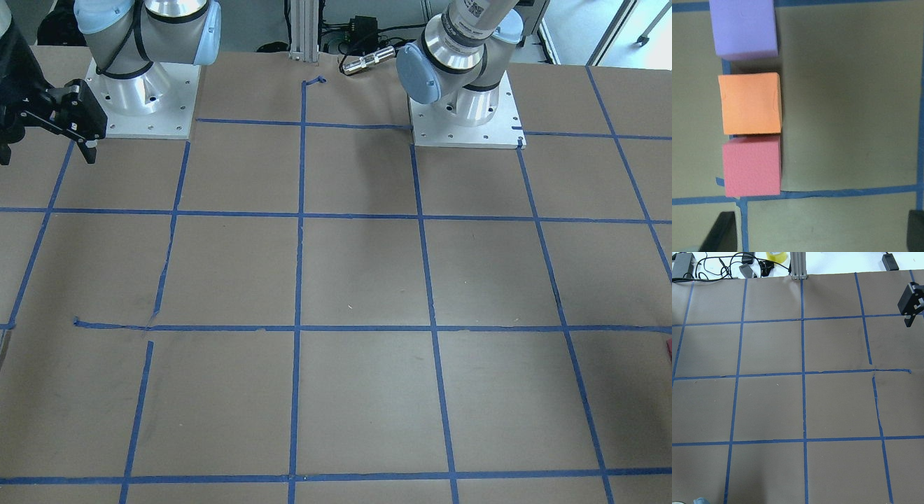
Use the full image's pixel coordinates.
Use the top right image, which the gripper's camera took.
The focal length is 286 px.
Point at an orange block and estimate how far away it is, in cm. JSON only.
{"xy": [751, 102], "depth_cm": 29.8}
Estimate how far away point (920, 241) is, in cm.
12.7
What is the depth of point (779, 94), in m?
0.311
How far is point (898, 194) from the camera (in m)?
0.381
